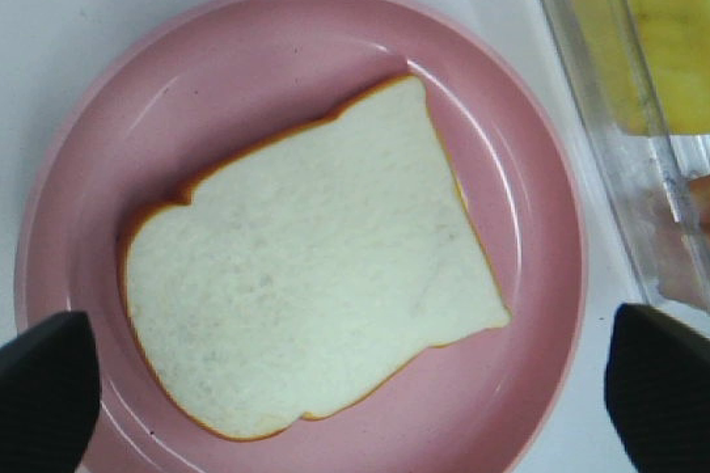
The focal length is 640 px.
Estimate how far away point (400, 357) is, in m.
0.25
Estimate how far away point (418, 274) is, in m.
0.25
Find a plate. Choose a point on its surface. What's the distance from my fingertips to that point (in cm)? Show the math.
Where the fingertips would meet: pixel (352, 353), depth ≈ 12.1 cm
Plate: pixel (257, 62), depth ≈ 24.1 cm
Forward = object depth - fingertip depth = 24.1 - 12.1 = 12.0 cm
Right of the fingertips ≈ -3.5 cm
Down from the fingertips ≈ -7.7 cm
Distance = sqrt(forward^2 + right^2 + down^2) = sqrt(12.0^2 + (-3.5)^2 + (-7.7)^2) = 14.7 cm
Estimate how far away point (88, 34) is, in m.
0.23
